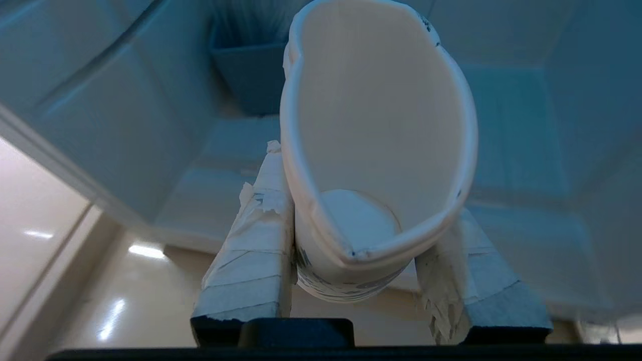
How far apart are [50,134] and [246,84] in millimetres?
148

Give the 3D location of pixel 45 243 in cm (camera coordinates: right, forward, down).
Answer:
(-27.6, 32.0, 6.3)

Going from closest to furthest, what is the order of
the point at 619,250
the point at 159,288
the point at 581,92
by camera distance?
the point at 619,250
the point at 581,92
the point at 159,288

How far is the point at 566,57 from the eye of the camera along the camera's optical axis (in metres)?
0.256

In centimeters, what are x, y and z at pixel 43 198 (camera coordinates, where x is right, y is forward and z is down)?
(-30.8, 35.5, 2.0)

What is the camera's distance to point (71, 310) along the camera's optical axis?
0.925ft

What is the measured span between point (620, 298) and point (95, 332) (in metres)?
0.375

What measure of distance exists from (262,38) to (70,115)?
0.501ft

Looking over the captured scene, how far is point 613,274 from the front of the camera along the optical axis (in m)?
0.186

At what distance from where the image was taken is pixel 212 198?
0.883 feet

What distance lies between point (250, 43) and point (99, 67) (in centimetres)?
12.1

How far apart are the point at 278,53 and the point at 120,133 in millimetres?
130

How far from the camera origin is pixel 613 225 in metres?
0.186

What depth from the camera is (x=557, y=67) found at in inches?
10.52

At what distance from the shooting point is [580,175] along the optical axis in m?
0.220

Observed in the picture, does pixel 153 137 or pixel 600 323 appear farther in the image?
pixel 153 137

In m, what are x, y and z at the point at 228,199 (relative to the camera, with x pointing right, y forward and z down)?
(-0.078, 0.267, 0.016)

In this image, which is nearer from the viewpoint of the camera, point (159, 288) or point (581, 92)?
point (581, 92)

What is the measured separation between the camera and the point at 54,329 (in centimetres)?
27.2

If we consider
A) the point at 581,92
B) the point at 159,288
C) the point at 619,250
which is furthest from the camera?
the point at 159,288

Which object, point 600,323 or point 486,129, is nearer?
point 600,323

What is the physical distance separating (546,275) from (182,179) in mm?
282

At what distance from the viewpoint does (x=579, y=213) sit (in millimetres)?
218
